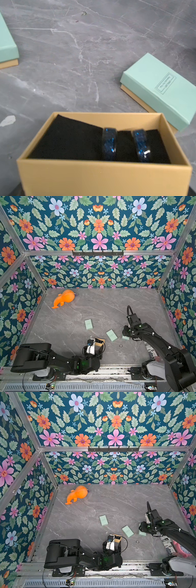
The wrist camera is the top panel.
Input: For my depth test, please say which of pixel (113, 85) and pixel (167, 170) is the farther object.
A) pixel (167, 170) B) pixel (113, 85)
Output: B) pixel (113, 85)
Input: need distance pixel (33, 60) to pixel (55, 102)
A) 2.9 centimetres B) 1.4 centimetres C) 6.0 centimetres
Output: C) 6.0 centimetres
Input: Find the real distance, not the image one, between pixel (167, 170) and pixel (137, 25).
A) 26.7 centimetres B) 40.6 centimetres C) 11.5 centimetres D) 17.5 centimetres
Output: A) 26.7 centimetres
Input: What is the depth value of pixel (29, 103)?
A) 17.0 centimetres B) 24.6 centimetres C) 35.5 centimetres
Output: A) 17.0 centimetres
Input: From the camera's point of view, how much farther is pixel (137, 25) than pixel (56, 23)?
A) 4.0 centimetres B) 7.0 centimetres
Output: A) 4.0 centimetres
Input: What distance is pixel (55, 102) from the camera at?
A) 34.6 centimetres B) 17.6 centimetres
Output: B) 17.6 centimetres
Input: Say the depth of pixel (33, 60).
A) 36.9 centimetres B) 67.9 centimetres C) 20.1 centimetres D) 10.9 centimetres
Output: C) 20.1 centimetres
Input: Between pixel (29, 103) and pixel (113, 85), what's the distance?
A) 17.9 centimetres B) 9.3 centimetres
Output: B) 9.3 centimetres
